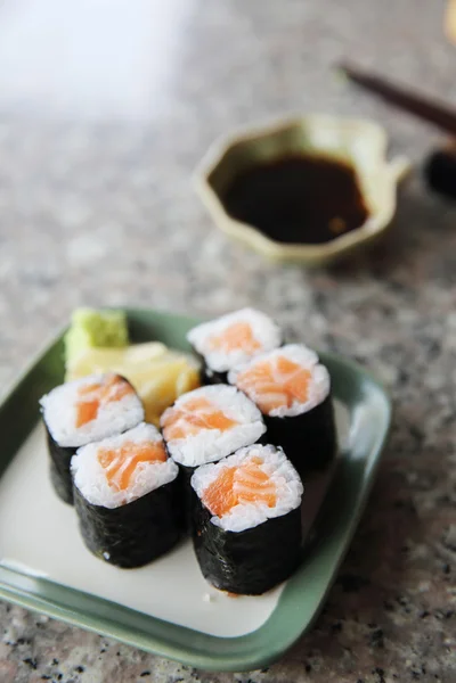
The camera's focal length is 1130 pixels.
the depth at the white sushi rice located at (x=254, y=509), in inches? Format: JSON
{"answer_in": 11.1}
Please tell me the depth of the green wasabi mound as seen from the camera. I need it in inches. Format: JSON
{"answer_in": 13.5}
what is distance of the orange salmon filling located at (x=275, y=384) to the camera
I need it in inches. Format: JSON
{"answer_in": 12.3}
